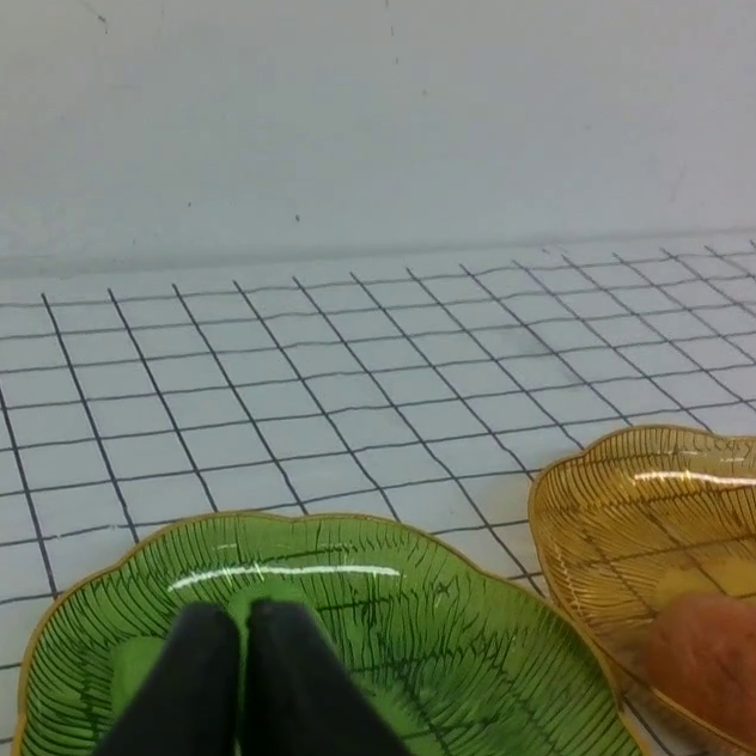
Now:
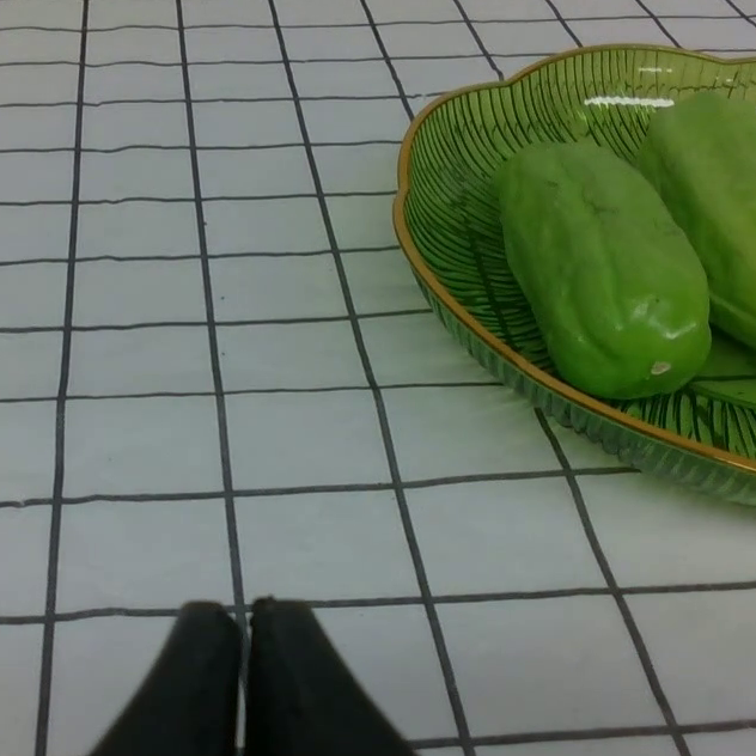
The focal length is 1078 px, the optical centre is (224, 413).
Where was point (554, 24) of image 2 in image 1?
[172, 434]
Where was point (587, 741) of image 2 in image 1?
out of view
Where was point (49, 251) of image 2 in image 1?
out of view
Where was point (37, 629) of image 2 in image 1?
out of view
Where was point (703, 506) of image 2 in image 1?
out of view
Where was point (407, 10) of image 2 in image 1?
[46, 426]
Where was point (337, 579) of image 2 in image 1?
out of view
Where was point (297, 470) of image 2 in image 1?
out of view
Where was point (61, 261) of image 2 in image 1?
out of view
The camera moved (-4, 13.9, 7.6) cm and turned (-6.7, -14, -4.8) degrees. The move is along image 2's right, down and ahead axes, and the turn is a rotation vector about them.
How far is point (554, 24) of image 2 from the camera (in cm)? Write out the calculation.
Same point in image 1: (172, 434)
Lens distortion: small
Without the rotation = (172, 434) rotated by (6.7, 14, 4.8) degrees = (442, 313)
Parallax in y = 313 - 24 = 289 px
Pixels from centre = 313 - 413 = -100 px
Depth = (focal length * move down - pixels from centre * move ahead) / parallax = (1078 * 13.9 - (-100) * 7.6) / 289 = (14984.2 - (-760)) / 289 = 15744.2 / 289 = 54.5 cm
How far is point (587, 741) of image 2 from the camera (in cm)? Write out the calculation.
Same point in image 1: out of view, so can't triangulate
Depth: about 24.4 cm
